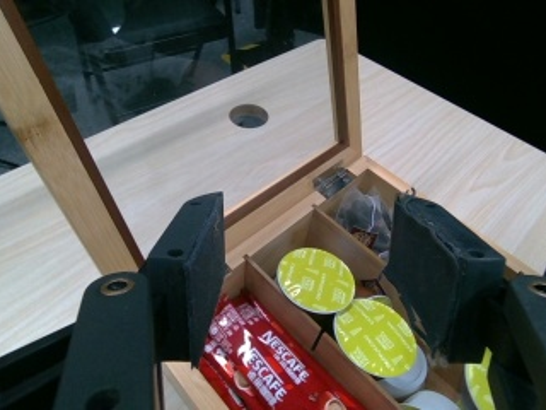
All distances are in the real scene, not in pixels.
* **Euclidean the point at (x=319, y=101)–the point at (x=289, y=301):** 15.2 cm
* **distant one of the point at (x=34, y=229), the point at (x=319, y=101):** The point at (x=34, y=229)
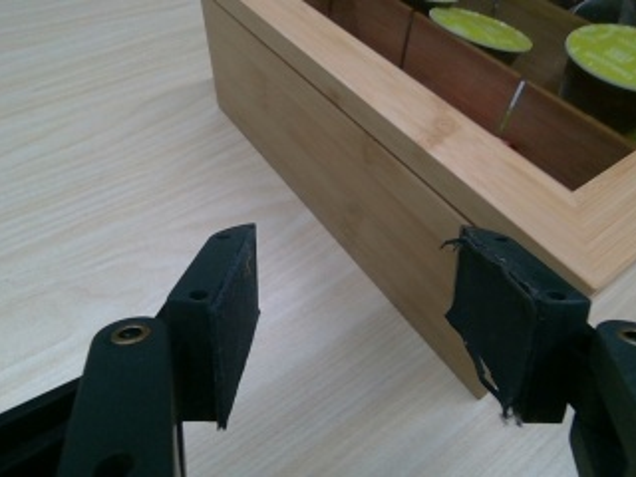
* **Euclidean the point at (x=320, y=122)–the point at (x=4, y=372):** 16.4 cm
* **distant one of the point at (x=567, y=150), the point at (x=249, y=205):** The point at (x=249, y=205)
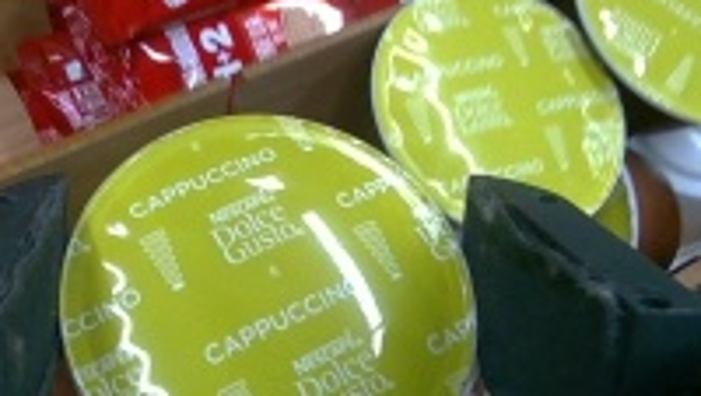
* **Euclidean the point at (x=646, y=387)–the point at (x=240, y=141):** 4.7 cm
